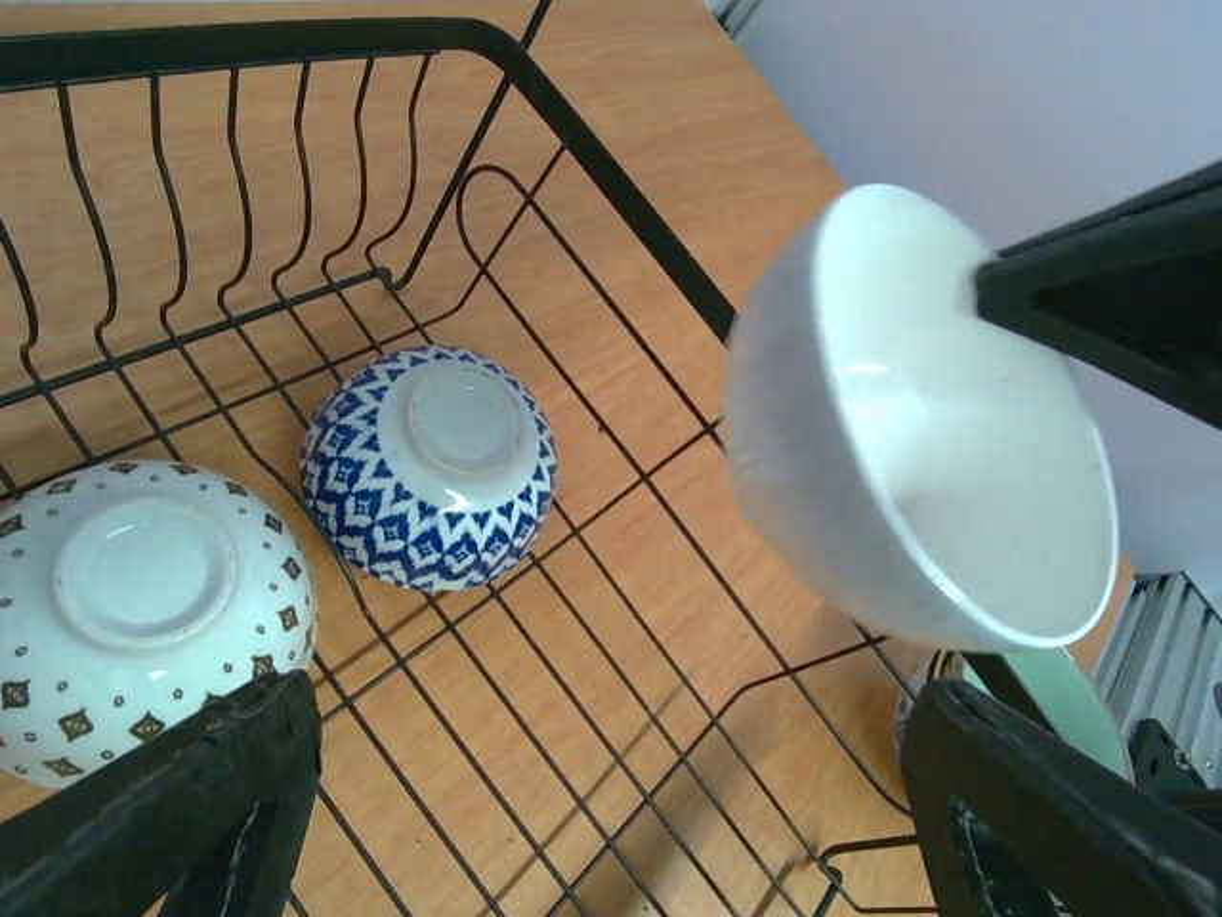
Question: Which direction, right or left, would a robot push the blue-and-white bowl located at (x=430, y=449) to get it to the dotted white bowl located at (x=155, y=583)?
Answer: left

Question: Would a 0.3 m gap between the fingers be wide enough for the blue-and-white bowl located at (x=430, y=449)? True or false?
Answer: true

